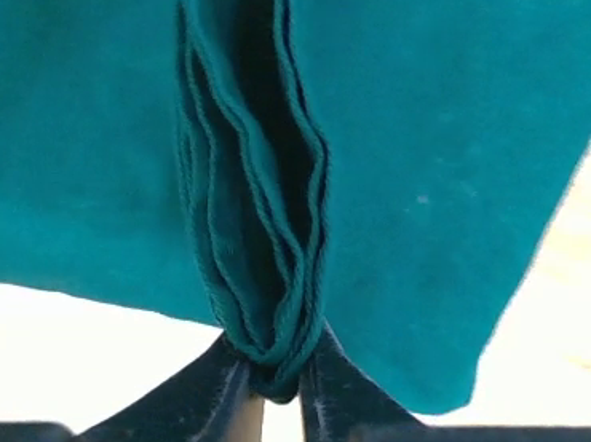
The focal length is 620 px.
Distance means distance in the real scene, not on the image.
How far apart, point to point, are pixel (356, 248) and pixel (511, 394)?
about 0.139 m

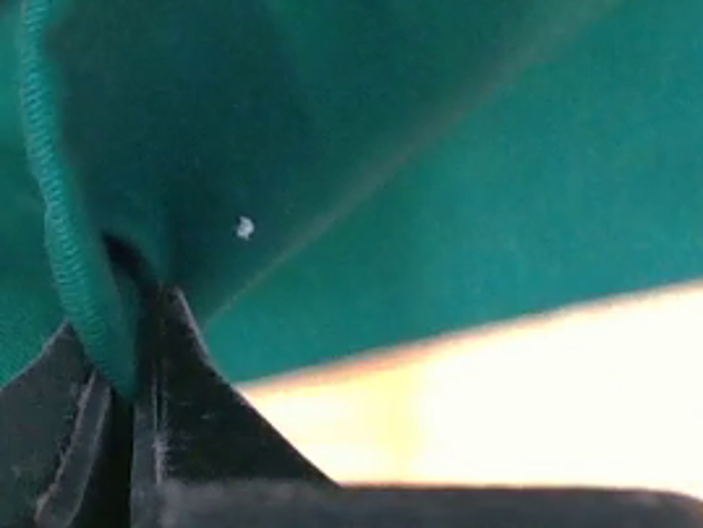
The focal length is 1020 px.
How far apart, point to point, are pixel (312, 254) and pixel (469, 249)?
about 0.037 m

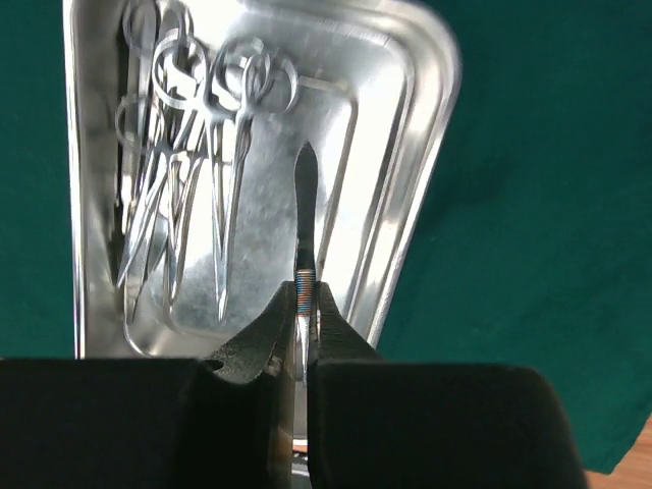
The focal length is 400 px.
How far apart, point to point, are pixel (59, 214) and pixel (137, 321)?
about 0.080 m

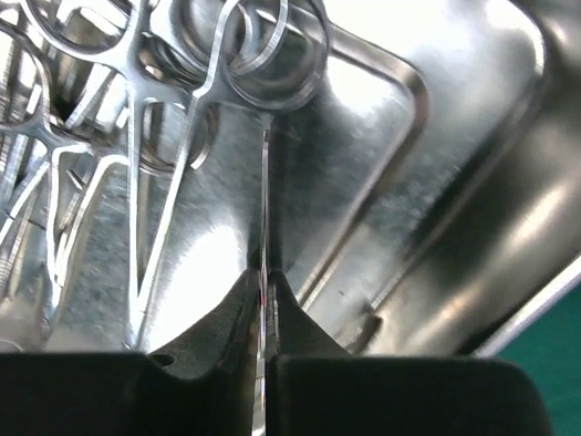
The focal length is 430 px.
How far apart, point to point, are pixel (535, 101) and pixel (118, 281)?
about 0.145 m

